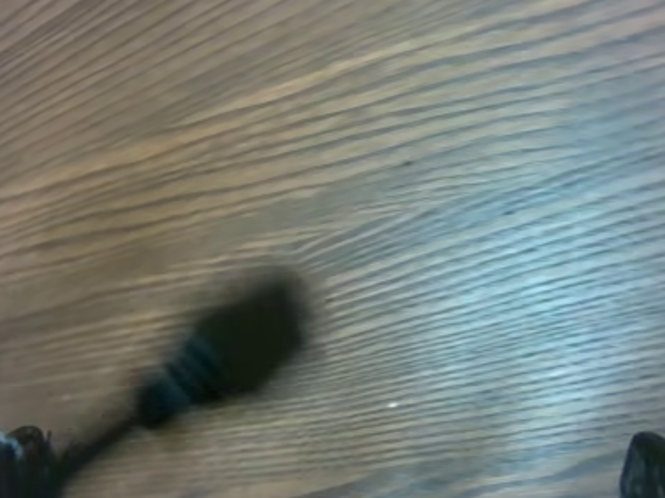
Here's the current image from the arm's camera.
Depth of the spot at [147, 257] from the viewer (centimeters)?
26.2
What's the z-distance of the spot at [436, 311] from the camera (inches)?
8.0
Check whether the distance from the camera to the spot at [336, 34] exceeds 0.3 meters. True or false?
False.
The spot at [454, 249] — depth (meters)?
0.206
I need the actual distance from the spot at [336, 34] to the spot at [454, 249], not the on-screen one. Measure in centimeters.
10.9
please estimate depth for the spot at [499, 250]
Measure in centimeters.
19.9
